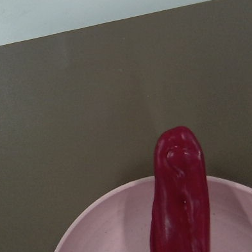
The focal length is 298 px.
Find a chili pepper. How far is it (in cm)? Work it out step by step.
Pixel: (181, 204)
Edges: (153, 202), (208, 199)
Size in pixels = √((208 - 153)² + (202 - 199)²) = 55 px
True size ≈ 3.2 cm
Depth = focal length · true size / size in pixels = 298 · 3.2 / 55 = 17.3 cm
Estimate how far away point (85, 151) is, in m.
0.25
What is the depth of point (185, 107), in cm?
23.6
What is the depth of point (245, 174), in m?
0.22
